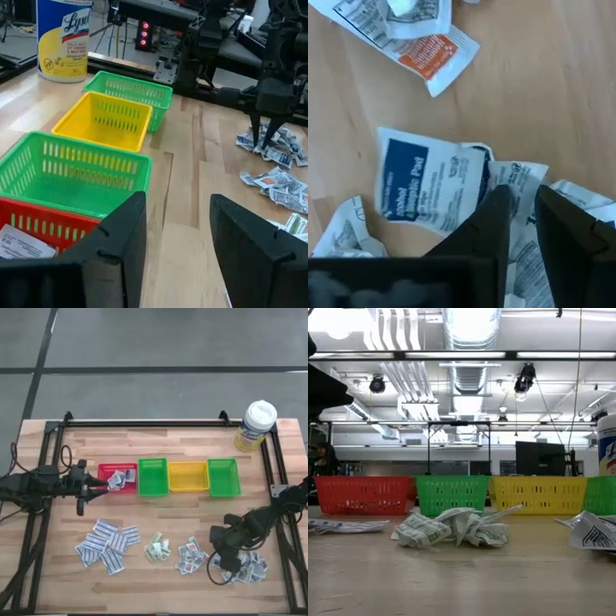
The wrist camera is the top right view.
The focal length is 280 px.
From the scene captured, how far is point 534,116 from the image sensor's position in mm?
110

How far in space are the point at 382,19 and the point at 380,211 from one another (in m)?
0.08

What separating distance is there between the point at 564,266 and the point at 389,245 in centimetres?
9.7

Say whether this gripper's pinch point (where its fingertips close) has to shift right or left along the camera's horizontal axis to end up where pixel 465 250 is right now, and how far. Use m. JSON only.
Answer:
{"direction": "left", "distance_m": 0.025}

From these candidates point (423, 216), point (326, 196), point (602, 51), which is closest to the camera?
point (602, 51)

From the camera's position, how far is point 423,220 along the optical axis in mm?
125

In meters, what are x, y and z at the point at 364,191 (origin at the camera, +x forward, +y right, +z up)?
(0.142, -0.046, -0.018)

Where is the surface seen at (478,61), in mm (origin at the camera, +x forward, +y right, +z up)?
(112, 7, 38)

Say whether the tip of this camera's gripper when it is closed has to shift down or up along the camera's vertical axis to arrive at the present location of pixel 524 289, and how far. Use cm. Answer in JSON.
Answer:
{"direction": "down", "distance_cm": 3.9}

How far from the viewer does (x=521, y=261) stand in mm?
111

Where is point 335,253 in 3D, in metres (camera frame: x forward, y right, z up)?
(0.146, -0.061, -0.049)

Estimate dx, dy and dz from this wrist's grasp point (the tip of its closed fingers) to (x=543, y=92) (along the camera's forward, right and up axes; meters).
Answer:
(0.000, 0.006, 0.042)

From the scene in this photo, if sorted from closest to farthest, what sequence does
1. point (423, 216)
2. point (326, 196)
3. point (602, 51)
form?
point (602, 51), point (423, 216), point (326, 196)

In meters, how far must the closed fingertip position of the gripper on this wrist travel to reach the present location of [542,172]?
0.01

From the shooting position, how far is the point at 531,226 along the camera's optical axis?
4.25 inches

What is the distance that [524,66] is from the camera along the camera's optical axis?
10.7cm

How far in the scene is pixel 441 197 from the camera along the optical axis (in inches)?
4.72

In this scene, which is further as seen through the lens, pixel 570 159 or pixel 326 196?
pixel 326 196

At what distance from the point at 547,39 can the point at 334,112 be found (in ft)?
0.33

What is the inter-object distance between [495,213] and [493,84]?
57 millimetres

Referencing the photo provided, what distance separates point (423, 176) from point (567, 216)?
6.7 cm

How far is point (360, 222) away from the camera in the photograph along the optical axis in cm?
14.1

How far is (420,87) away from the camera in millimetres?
123

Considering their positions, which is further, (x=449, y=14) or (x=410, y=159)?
(x=410, y=159)

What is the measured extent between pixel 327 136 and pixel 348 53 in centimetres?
4.1

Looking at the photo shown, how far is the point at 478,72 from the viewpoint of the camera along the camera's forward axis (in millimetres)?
113

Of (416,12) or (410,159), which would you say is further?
(410,159)
